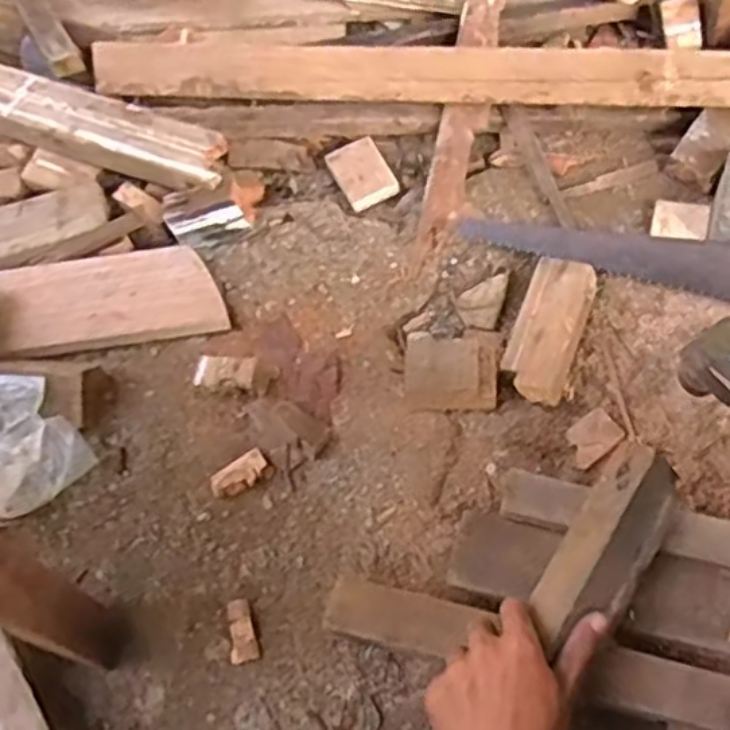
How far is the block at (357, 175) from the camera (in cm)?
92.1
